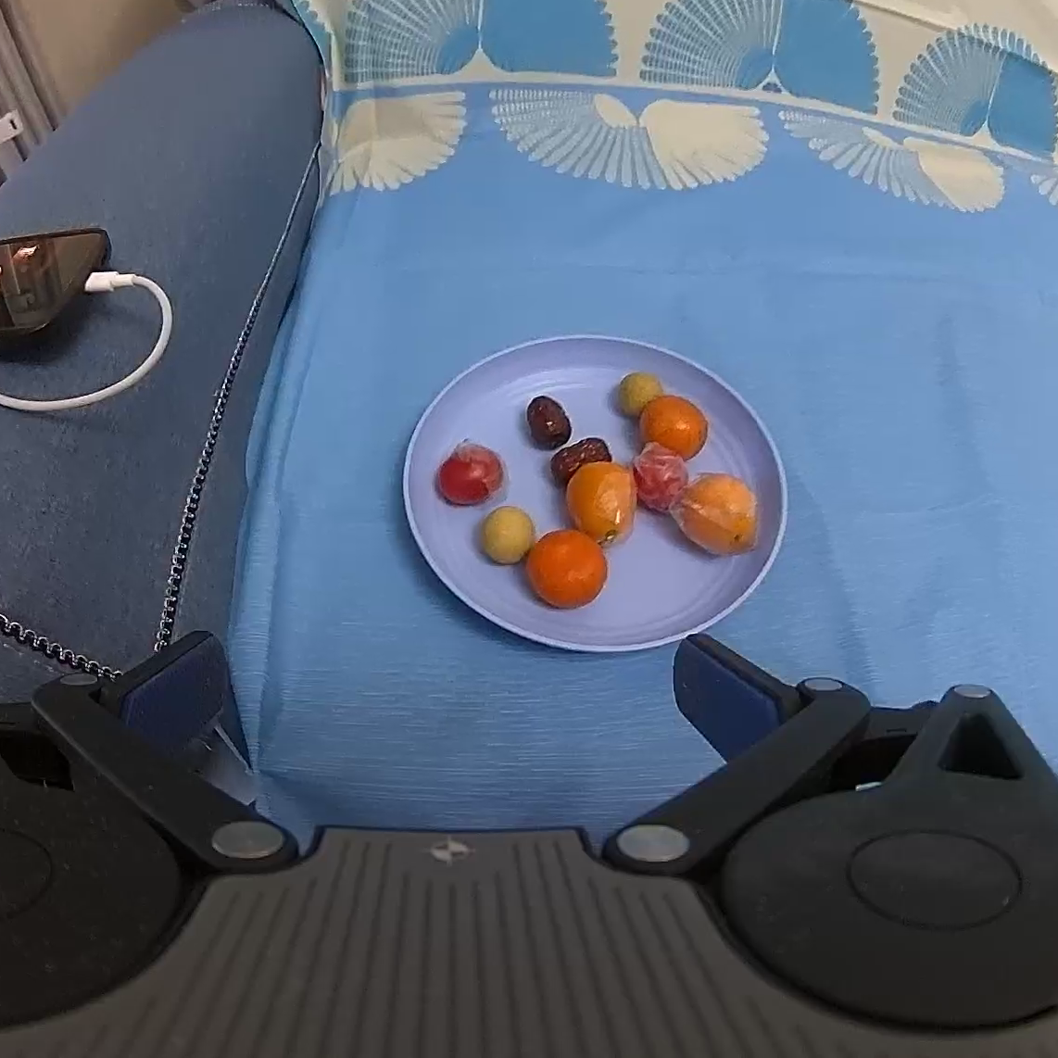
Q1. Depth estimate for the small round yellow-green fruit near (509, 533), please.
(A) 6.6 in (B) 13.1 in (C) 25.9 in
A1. (B) 13.1 in

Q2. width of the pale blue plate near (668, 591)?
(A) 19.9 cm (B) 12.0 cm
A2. (A) 19.9 cm

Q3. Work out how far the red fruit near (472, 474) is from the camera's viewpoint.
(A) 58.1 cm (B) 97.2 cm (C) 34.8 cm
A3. (C) 34.8 cm

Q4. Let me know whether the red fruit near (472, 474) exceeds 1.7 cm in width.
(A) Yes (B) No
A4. (A) Yes

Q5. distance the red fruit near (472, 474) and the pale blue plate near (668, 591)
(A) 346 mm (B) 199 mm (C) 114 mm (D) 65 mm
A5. (C) 114 mm

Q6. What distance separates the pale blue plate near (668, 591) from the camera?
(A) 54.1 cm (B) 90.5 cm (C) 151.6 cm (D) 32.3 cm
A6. (D) 32.3 cm

